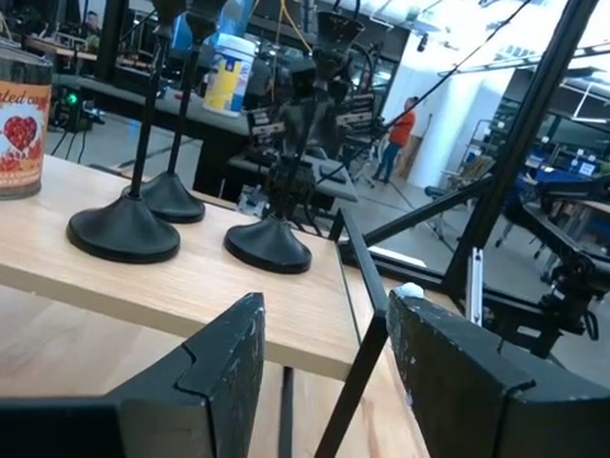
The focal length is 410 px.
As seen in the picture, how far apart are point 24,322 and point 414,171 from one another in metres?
4.37

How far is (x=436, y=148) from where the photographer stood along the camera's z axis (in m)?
4.35

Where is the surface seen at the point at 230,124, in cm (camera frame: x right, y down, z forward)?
(-19.9, -27.8, 108.3)

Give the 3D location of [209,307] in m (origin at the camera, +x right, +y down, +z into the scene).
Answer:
(-0.052, 0.042, 0.221)

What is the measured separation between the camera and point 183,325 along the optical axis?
0.21 metres

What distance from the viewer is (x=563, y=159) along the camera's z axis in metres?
4.37

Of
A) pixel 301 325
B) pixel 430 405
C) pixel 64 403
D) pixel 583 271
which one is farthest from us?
pixel 583 271

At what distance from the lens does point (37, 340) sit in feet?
1.15

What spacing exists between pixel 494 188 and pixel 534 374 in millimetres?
785

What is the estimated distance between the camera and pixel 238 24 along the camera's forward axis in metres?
1.30

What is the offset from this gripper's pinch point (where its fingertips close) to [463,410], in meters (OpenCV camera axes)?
(0.022, 0.011, -0.039)

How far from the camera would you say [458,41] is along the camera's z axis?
164.63 inches

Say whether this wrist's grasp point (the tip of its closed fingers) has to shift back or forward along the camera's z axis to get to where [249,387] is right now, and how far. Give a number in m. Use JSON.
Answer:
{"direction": "back", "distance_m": 0.026}

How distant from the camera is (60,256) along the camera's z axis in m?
0.22

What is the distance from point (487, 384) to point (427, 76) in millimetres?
4658

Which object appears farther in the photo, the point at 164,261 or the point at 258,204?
the point at 258,204

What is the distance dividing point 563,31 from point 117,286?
0.80 metres

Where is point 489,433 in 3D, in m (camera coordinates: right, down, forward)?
(0.028, 0.031, 0.064)

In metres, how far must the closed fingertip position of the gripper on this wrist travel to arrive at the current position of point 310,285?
0.18

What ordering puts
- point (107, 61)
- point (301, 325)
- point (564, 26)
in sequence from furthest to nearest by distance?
1. point (107, 61)
2. point (564, 26)
3. point (301, 325)

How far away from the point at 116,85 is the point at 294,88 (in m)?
0.73

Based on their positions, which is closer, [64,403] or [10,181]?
[64,403]

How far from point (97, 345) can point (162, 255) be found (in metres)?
0.18

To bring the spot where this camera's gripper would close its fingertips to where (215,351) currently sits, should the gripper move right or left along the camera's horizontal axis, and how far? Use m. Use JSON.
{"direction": "left", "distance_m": 0.020}

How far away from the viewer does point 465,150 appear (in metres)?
4.30

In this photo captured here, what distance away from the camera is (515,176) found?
2.518 ft

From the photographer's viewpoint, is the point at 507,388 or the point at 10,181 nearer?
the point at 507,388
